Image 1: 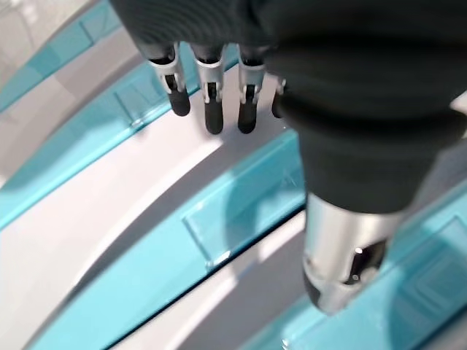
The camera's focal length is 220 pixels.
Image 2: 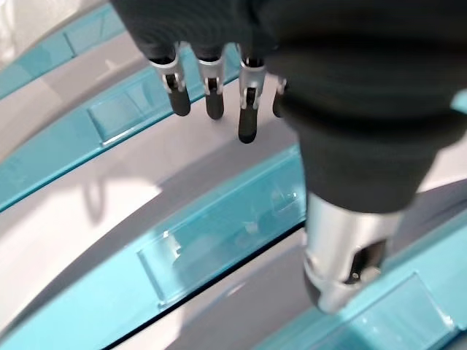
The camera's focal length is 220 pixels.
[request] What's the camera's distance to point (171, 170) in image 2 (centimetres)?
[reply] 17 centimeters or so.
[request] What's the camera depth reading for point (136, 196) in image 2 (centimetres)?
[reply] That's 17 centimeters.
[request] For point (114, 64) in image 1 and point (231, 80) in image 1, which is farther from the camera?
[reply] Point (114, 64) in image 1 is further away.
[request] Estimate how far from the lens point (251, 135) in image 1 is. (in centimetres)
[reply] Depth: 17 centimeters.
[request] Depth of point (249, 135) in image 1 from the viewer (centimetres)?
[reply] Estimated at 17 centimeters.
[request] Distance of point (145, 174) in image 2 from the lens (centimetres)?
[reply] 17 centimeters or so.
